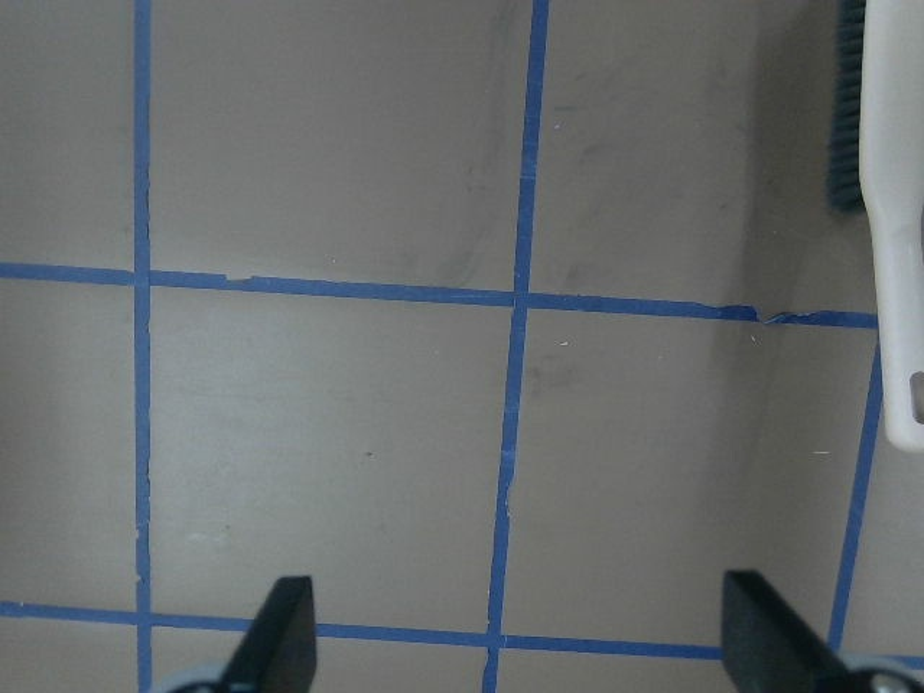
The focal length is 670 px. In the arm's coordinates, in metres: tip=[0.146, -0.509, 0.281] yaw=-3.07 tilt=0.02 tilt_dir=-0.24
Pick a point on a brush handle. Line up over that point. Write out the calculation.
Brush handle: at (892, 29)
Where the gripper would land: (491, 396)
Gap right in the picture ≈ 0.213 m
Gap up in the picture ≈ 0.206 m
Picture right, in the arm's axes = (cos(yaw), sin(yaw)) = (cos(-3.07), sin(-3.07)) = (-0.997, -0.072)
Picture up, in the arm's axes = (-sin(yaw), cos(yaw)) = (0.072, -0.997)
Move = gap right · picture right + gap up · picture up = 0.213 · (-0.997, -0.072) + 0.206 · (0.072, -0.997) = (-0.198, -0.221) m
Target = tip + move = (0.146, -0.509) + (-0.198, -0.221) = (-0.052, -0.730) m
Distance to move = √((-0.198)² + (-0.221)²) = 0.297 m
Lined up to begin with (within 0.02 m)? 0.297 ≥ 0.02, so no
